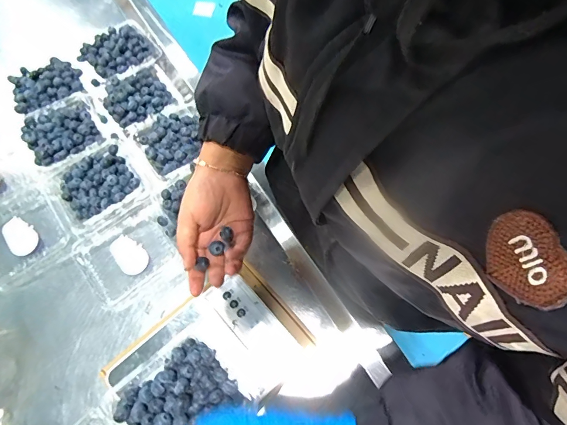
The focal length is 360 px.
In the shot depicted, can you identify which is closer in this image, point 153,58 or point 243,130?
point 243,130

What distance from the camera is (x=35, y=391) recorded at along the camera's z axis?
0.486m

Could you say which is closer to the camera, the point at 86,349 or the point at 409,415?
the point at 409,415

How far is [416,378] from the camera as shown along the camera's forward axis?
11.24 inches

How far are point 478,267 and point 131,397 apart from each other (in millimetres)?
361

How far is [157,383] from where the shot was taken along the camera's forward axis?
381 mm

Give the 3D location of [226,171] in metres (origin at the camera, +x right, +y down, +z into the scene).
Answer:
(-0.058, -0.044, 0.385)

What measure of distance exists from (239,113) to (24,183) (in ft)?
1.378

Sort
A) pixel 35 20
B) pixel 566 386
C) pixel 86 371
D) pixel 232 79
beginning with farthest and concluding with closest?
1. pixel 35 20
2. pixel 86 371
3. pixel 232 79
4. pixel 566 386

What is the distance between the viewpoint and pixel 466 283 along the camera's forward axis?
180mm

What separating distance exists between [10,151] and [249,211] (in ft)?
1.539

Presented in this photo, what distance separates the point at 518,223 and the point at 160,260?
0.486 m

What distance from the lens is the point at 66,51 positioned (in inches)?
44.87

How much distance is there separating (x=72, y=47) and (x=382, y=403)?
1304 mm

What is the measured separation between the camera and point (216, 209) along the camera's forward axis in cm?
39.1

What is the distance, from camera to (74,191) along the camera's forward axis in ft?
1.830

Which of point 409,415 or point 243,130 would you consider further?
point 243,130

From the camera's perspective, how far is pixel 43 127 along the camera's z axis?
59.6 cm

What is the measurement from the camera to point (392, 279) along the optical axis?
22.9cm

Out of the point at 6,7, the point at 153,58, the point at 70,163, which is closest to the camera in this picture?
the point at 70,163

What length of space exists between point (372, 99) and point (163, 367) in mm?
364

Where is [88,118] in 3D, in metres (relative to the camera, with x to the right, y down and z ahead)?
(-0.311, -0.151, 0.600)

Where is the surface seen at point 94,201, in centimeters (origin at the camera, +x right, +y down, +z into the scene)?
(-27.2, -1.7, 54.1)
